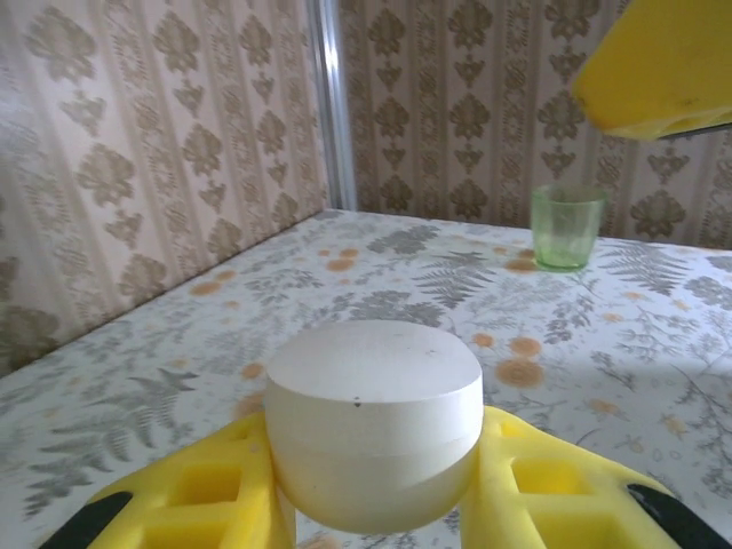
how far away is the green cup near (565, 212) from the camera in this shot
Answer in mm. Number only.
502
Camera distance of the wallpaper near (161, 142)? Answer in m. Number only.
0.567
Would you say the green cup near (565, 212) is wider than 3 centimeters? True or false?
true
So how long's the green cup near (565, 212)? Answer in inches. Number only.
4.3
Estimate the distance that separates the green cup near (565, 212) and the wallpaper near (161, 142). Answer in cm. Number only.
50.2
